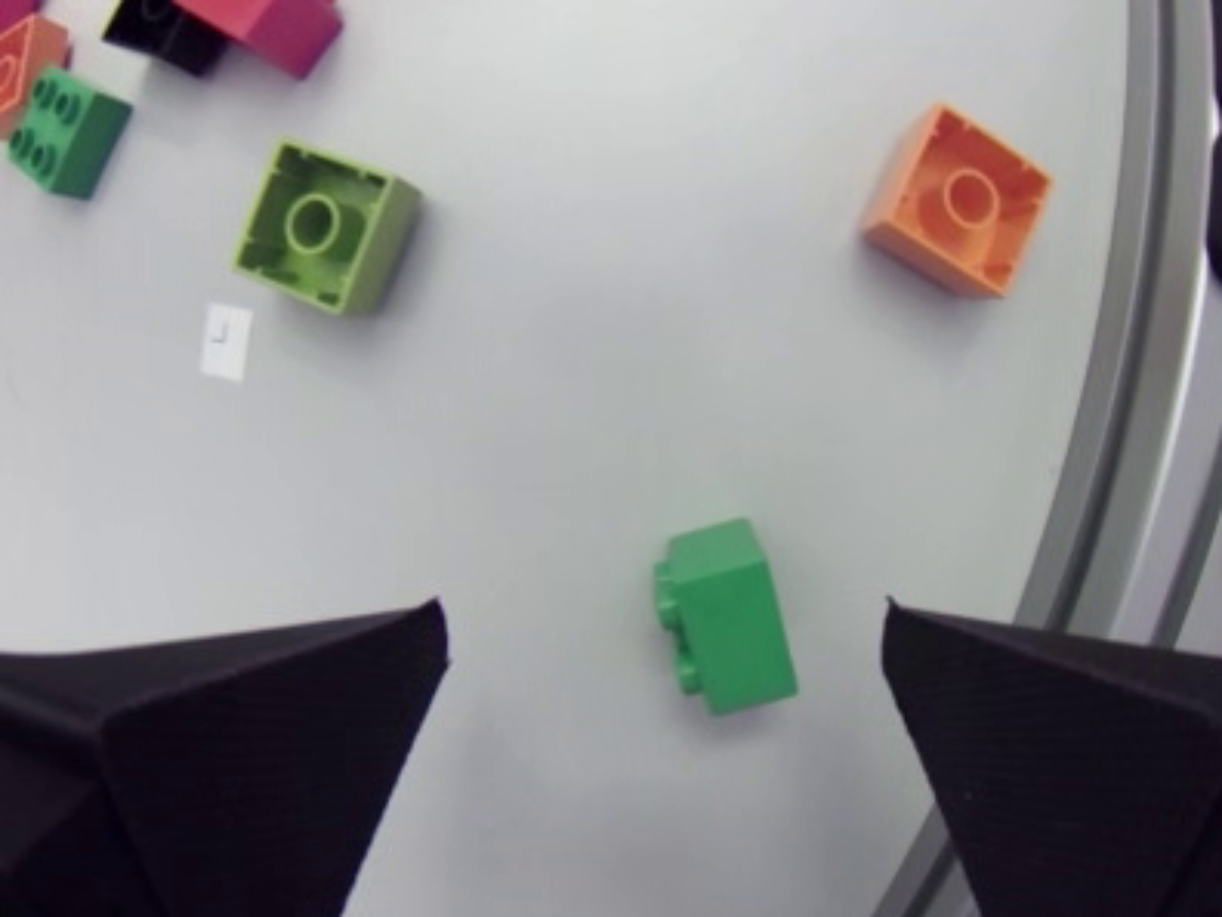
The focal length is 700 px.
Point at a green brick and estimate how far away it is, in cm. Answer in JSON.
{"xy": [714, 582], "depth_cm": 13.2}
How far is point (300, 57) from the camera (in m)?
0.137
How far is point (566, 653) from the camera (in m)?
0.167
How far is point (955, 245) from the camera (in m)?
0.141
